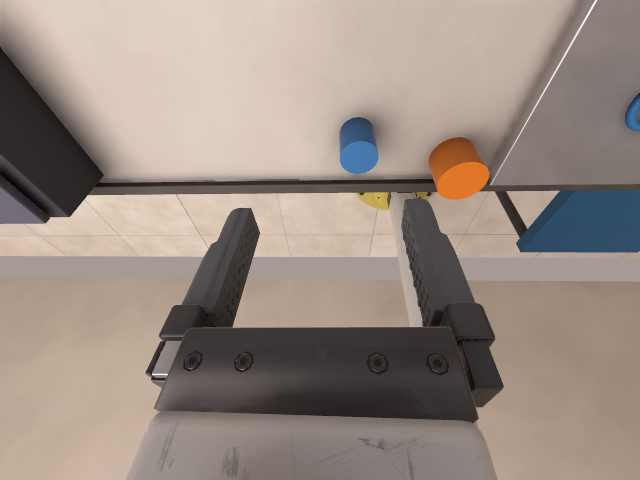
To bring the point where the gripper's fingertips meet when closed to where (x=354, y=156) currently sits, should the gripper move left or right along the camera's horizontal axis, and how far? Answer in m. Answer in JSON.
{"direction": "right", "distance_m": 0.023}

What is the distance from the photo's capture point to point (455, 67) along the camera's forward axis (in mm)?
194

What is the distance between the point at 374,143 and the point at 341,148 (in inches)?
0.99

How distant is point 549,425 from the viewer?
1246mm

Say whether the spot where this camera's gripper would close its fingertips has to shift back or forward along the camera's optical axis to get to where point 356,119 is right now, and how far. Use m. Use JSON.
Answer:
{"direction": "forward", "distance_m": 0.093}

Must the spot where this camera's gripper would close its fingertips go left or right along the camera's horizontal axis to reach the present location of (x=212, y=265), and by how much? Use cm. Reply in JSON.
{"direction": "left", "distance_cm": 4.4}

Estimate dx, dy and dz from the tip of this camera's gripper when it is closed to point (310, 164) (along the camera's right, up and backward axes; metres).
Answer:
(-0.012, 0.061, -0.133)

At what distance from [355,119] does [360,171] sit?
0.042 m

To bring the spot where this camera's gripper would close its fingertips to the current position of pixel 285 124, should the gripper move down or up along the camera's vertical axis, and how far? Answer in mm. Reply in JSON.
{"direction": "up", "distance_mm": 86}

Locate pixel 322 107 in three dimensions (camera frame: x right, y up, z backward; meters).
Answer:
(0.002, 0.106, -0.220)

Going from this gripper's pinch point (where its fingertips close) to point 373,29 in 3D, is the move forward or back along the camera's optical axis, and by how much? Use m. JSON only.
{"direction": "forward", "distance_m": 0.049}

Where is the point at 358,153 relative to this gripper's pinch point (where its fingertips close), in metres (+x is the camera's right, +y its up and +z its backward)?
(0.026, 0.055, -0.081)

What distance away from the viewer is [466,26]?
0.176m

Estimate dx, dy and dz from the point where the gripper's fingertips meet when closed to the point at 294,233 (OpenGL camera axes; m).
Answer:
(-0.134, 0.022, -1.284)

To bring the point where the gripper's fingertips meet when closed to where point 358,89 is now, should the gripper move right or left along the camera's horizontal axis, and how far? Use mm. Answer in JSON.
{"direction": "right", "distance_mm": 26}

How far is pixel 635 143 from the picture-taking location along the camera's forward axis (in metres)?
0.222

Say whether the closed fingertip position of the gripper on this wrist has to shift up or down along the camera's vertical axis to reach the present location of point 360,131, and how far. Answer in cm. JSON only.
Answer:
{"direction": "up", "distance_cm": 7.2}

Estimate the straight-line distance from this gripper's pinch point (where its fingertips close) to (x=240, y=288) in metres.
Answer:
0.050

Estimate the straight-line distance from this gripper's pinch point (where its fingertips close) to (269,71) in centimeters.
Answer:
13.8

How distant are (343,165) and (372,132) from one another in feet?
0.113
